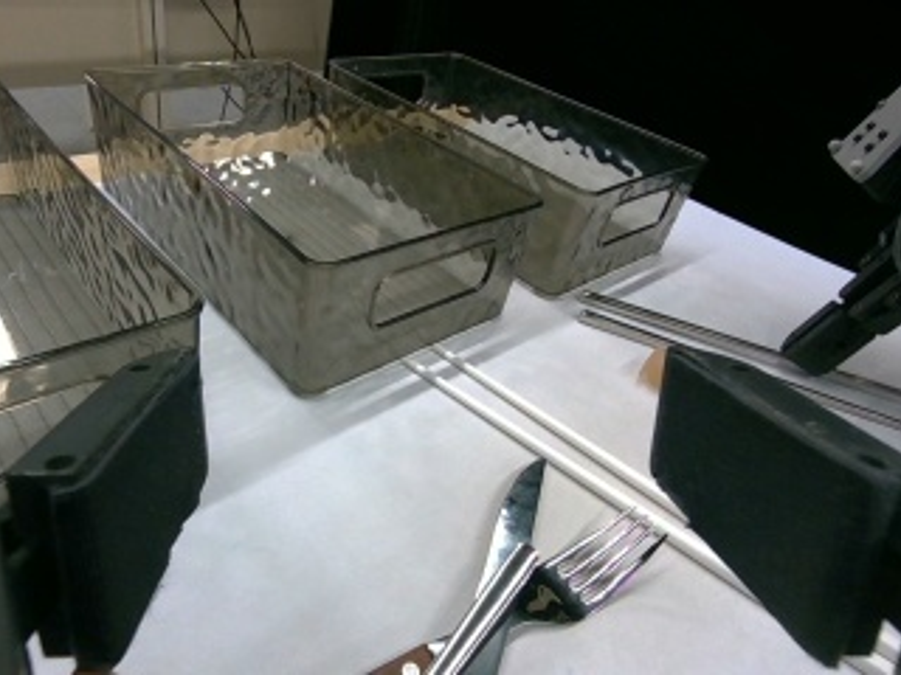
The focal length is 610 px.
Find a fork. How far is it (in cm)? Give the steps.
Location: (556, 592)
Opposite edges: (516, 553), (558, 623)
Size in pixels = √((558 - 516)² + (623 - 553)²) = 82 px
Physical size ≈ 2.9 cm
Distance from the camera = focal length · physical size / size in pixels = 610 · 2.9 / 82 = 21.6 cm
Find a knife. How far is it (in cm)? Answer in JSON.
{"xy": [516, 513], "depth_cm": 24.9}
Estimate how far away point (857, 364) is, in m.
0.39
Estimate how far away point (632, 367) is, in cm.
35.3
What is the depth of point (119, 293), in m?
0.28
